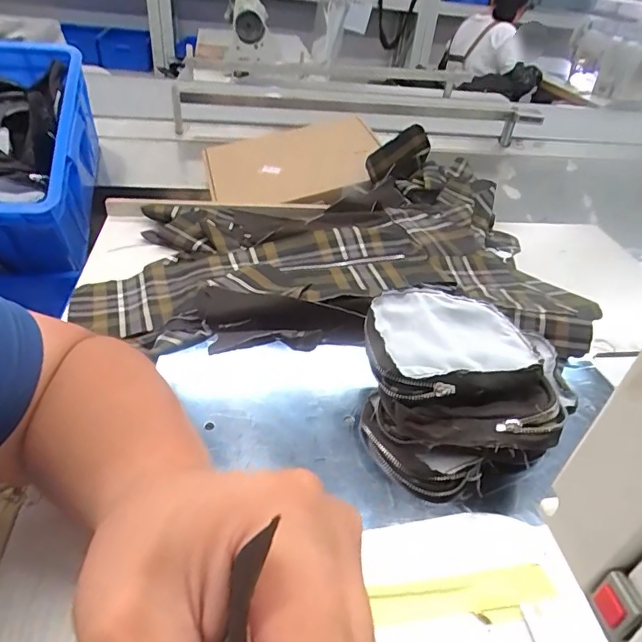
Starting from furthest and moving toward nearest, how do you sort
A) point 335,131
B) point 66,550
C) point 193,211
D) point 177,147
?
point 177,147
point 335,131
point 193,211
point 66,550

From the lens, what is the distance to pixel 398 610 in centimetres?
31.3

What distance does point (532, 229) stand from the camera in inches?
32.37

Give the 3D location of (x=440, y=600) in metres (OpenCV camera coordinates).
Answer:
(0.078, 0.182, 0.319)

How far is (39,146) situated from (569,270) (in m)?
0.899

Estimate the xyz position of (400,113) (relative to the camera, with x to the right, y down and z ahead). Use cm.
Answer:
(17.6, -46.1, 111.9)

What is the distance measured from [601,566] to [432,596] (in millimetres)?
154

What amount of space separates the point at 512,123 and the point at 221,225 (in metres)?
0.788

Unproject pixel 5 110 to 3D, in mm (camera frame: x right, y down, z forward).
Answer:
(-555, -370, 904)

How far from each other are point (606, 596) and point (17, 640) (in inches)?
13.27

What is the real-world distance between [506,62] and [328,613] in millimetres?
2479

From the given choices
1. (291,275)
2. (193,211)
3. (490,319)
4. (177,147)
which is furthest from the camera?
(177,147)

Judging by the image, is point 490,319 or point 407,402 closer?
point 407,402

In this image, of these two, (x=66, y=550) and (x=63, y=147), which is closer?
(x=66, y=550)

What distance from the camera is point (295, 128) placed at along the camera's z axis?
1.073 metres

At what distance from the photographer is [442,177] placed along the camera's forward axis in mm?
809

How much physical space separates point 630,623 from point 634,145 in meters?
1.362

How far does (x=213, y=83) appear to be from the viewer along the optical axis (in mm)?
1334

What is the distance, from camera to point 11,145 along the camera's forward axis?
2.973 ft

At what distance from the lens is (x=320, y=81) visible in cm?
179.3

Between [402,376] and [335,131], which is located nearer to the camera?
[402,376]

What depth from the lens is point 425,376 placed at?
394 millimetres

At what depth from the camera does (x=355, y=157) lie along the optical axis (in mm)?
919
